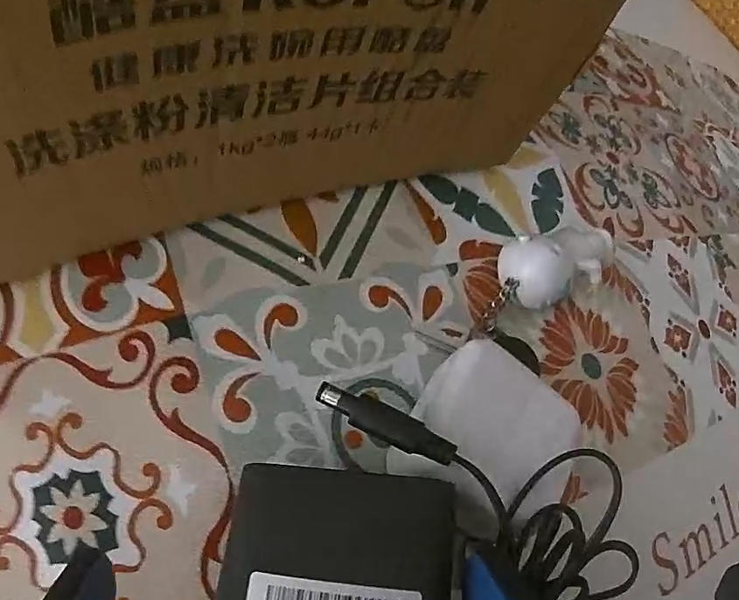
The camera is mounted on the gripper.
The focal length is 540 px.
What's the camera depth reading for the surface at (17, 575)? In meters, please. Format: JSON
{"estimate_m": 0.104}
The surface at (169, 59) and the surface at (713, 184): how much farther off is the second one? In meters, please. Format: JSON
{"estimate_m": 0.199}
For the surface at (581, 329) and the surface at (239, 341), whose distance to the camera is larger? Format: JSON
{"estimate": "surface at (581, 329)"}
